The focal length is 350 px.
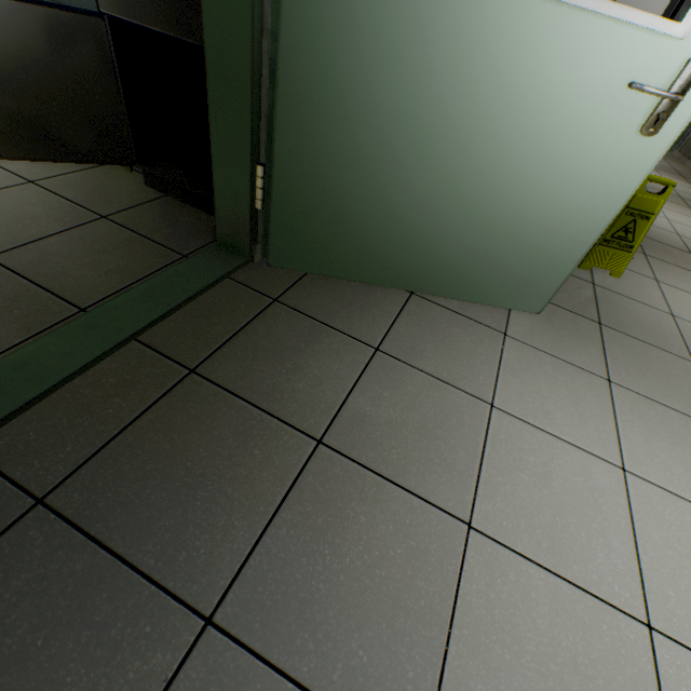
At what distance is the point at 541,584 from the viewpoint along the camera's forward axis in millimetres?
929

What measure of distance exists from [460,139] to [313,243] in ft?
2.30

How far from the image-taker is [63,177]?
190 cm

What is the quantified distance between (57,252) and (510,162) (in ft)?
6.16

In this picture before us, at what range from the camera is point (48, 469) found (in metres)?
0.88

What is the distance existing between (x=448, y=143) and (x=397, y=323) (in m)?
0.73

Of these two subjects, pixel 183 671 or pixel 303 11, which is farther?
pixel 303 11

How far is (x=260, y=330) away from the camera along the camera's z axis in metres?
1.38

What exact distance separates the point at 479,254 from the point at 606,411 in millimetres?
859

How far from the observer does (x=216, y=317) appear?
1.38 metres

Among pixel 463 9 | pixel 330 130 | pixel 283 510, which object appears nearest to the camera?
pixel 283 510

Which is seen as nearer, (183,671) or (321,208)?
(183,671)

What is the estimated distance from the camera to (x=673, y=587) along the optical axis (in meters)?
0.99

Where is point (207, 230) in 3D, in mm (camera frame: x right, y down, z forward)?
(-724, -605, 1816)

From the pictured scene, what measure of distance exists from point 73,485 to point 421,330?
1.33 metres

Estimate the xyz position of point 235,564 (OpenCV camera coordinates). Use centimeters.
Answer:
(-26, 52, 82)

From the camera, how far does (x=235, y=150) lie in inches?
53.9

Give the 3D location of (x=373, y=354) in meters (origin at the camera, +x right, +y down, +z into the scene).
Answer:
(0.11, 0.04, 1.42)

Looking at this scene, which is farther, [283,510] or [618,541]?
[618,541]

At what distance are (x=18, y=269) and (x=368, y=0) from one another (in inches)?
61.4

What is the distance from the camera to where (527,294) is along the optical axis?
68.6 inches

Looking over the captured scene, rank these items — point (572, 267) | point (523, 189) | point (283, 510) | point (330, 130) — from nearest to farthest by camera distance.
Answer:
point (283, 510) → point (330, 130) → point (523, 189) → point (572, 267)

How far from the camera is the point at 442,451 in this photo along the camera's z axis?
1157 millimetres
